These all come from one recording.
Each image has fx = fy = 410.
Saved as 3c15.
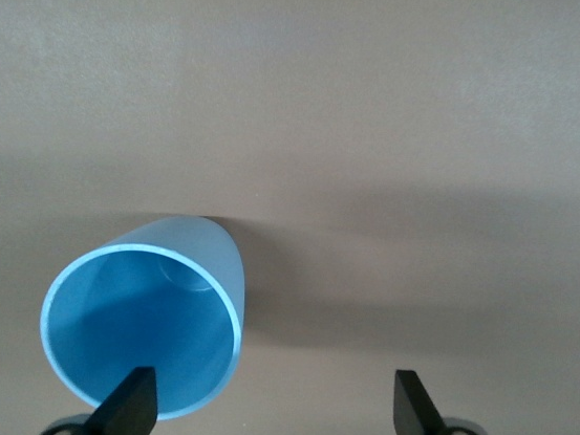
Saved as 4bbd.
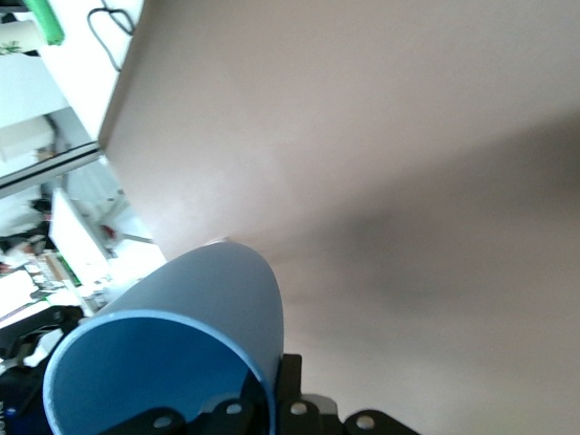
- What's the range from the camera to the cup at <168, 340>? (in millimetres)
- 203 mm
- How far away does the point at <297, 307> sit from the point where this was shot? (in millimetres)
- 759 mm
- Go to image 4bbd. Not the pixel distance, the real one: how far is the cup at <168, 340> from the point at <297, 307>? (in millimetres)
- 571 mm
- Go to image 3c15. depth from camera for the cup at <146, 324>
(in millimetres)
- 227 mm
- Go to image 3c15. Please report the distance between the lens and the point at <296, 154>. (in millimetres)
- 244 mm
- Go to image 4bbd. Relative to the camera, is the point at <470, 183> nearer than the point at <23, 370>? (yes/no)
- no
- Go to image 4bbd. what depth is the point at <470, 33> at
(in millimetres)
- 310 mm
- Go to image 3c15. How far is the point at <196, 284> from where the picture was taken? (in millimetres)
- 266 mm
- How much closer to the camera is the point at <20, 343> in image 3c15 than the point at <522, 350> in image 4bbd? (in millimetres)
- 141 mm
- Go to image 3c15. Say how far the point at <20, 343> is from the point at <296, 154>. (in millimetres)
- 224 mm
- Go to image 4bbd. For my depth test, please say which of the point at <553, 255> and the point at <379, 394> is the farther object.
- the point at <379, 394>
